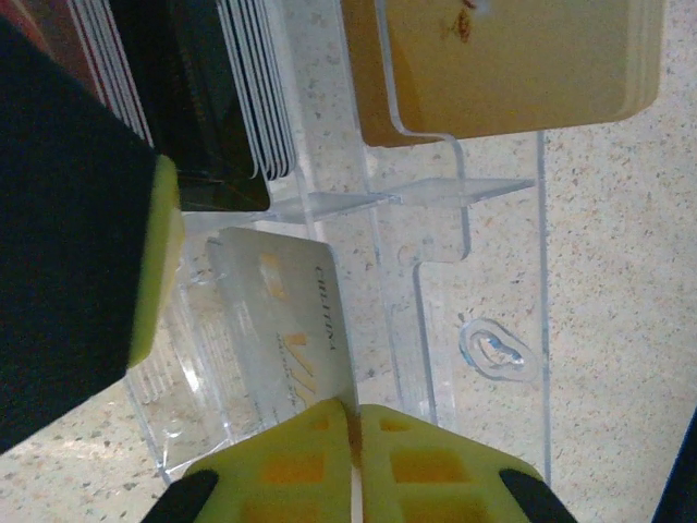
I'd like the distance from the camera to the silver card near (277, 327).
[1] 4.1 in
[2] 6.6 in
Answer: [1]
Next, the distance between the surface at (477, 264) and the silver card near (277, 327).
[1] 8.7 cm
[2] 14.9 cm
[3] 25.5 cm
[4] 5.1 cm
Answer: [2]
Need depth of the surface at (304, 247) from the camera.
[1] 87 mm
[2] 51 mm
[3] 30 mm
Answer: [1]
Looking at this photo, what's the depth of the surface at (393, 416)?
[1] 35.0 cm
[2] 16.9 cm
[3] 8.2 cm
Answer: [3]
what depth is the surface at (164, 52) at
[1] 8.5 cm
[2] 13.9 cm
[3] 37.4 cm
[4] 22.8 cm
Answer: [1]
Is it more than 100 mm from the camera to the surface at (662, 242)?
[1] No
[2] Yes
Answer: [2]
